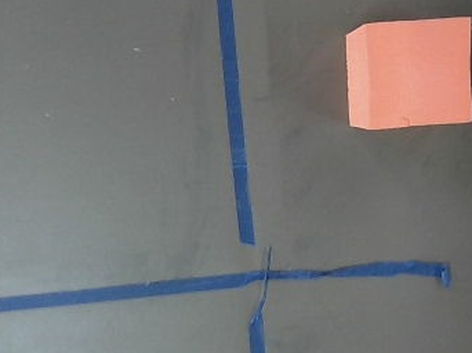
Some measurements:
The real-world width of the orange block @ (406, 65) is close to seven centimetres.
